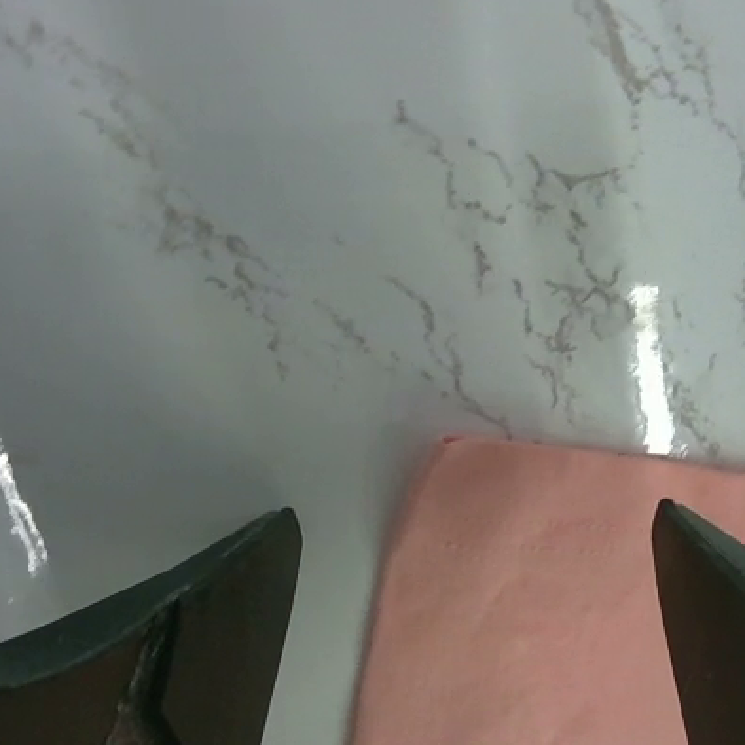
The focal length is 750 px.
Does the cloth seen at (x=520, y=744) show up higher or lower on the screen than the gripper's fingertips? Lower
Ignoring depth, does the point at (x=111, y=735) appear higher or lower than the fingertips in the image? Lower
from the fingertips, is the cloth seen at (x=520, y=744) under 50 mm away No
